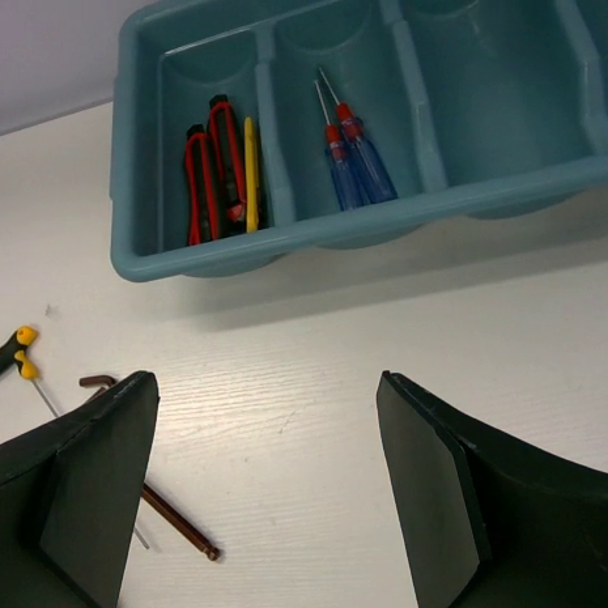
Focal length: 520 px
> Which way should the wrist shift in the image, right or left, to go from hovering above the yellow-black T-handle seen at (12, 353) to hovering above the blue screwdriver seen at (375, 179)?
right
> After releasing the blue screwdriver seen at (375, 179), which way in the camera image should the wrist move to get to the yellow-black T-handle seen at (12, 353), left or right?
left
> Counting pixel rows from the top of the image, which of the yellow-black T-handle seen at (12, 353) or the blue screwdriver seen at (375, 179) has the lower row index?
the blue screwdriver
